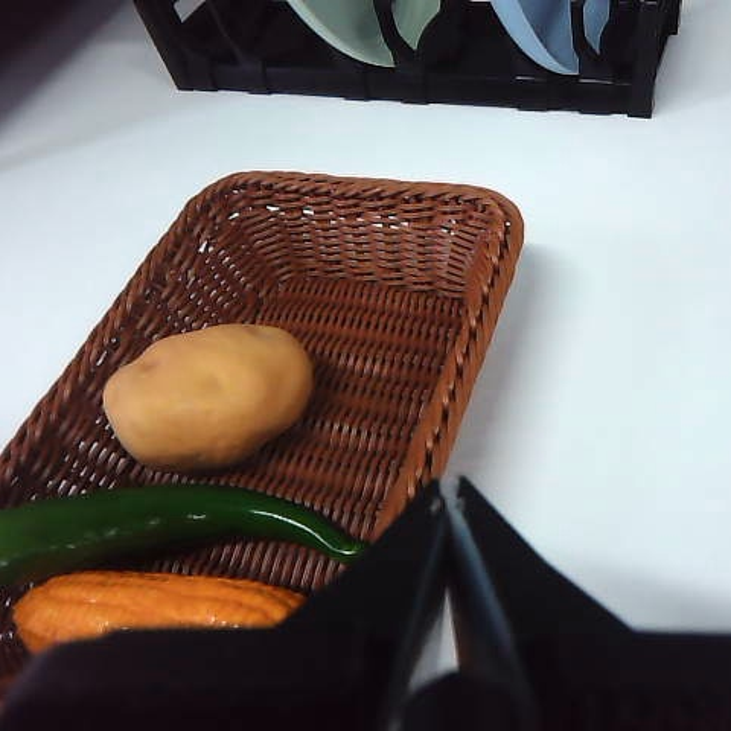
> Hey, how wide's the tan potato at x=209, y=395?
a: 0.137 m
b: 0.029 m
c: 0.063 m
c
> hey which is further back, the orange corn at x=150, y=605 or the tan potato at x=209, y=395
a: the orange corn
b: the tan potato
b
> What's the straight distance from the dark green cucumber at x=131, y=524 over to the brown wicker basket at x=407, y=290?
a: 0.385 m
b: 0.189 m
b
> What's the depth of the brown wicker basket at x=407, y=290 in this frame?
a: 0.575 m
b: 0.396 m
b
